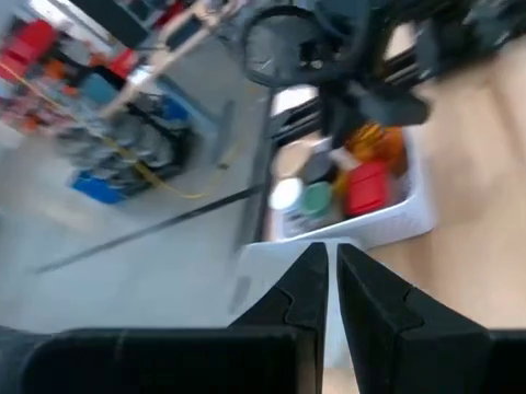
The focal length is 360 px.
If the gripper's fingertips can travel only 17 in, is the white slotted bin near <400, 222> within reach?
Yes
For lining up with the red box near <368, 196>, which lateral direction is correct for the gripper?
right
Quick check: if the gripper pushes 8 in straight ahead, do the fingertips stop short of the red box near <368, 196>?
Yes
